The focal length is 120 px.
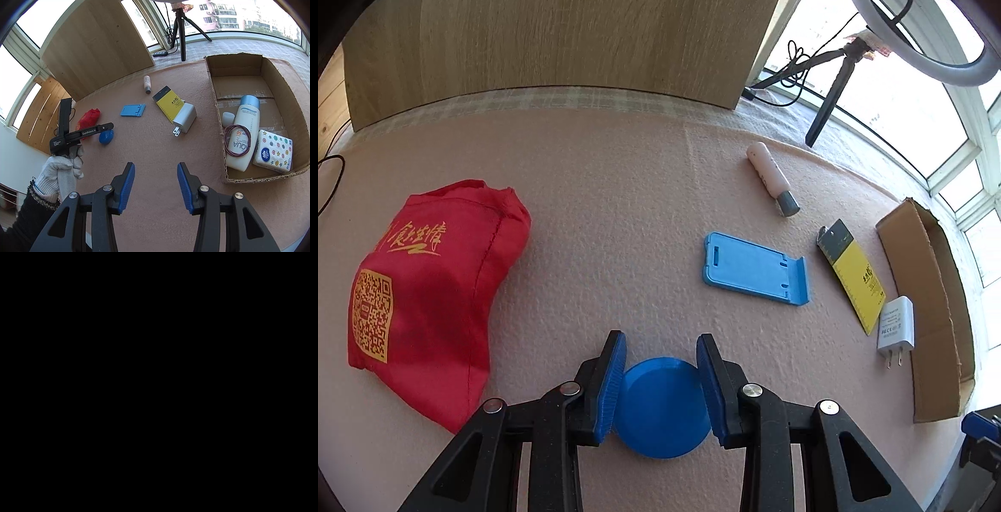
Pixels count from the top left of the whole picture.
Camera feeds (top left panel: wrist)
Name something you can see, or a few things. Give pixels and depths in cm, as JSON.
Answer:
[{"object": "sunscreen bottle", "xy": [243, 135], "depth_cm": 14.6}]

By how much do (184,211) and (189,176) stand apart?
0.122 meters

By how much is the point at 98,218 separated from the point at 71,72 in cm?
66.8

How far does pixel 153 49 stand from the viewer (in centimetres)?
44.7

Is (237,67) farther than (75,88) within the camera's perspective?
No

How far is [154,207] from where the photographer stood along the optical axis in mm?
193

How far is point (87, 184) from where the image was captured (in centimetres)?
28.7

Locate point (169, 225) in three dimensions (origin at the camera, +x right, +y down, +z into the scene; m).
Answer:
(0.025, 0.159, 0.166)

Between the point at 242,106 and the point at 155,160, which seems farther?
the point at 155,160

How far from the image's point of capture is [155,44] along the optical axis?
0.445 m

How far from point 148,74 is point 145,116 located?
17.9 cm

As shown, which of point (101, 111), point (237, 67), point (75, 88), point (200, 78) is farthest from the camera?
point (75, 88)

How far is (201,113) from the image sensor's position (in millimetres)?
234

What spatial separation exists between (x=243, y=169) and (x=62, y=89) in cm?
95.4

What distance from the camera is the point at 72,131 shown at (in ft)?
1.536

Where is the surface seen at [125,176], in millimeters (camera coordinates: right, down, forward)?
(-25, 35, 93)

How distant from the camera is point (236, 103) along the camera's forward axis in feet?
0.661

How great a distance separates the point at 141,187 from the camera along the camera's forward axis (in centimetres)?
22.0
